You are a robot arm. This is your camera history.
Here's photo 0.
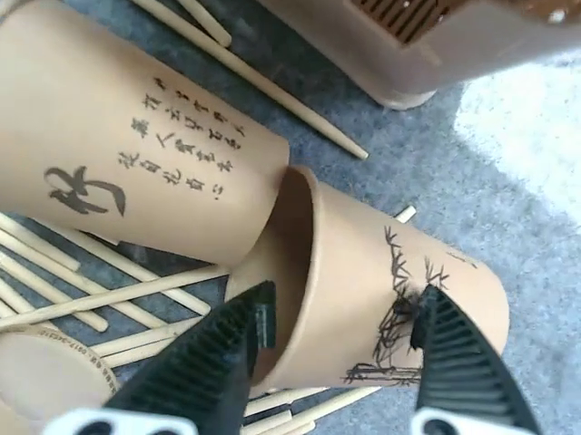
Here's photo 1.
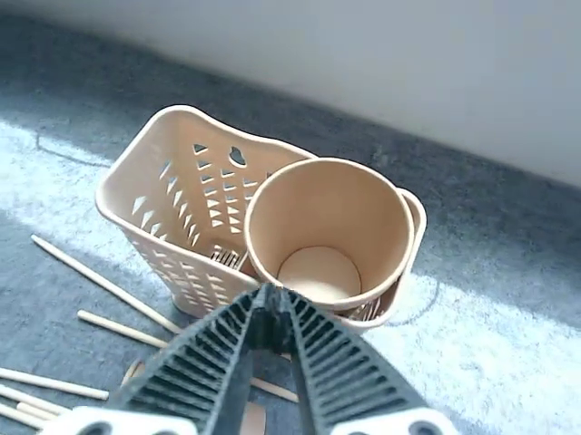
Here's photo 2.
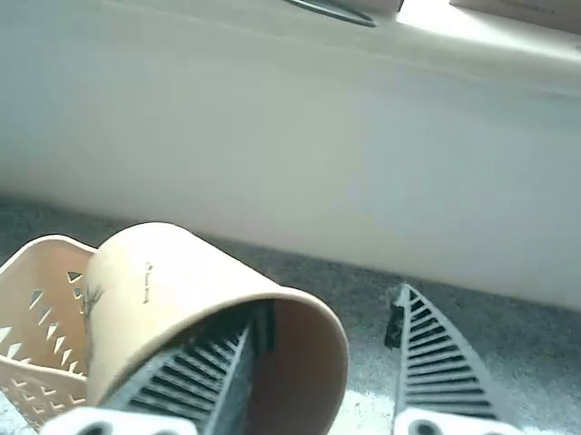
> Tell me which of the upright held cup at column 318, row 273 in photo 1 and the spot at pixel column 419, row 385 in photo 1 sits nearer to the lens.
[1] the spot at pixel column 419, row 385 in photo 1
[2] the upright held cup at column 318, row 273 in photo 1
[2] the upright held cup at column 318, row 273 in photo 1
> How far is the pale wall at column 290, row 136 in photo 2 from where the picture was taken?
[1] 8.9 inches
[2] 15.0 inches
[2] 15.0 inches
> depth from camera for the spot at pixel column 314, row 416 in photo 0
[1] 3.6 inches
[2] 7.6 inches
[2] 7.6 inches
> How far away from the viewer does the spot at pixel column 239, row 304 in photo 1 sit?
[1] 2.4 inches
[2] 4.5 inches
[2] 4.5 inches
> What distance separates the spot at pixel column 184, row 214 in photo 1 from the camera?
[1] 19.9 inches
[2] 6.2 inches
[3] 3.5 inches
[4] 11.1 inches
[4] 11.1 inches
